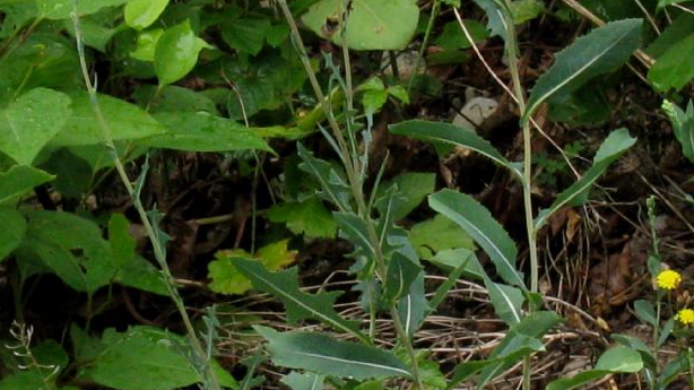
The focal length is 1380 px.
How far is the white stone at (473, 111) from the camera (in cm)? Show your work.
Edge pixels: (458, 126), (492, 97)
Actual size ~ 10.6 cm
Size in pixels = sqrt((492 - 458)**2 + (126 - 97)**2) = 45 px
Distance from the camera = focal length * actual size / size in pixels = 1380 * 10.6 / 45 = 325.1 cm
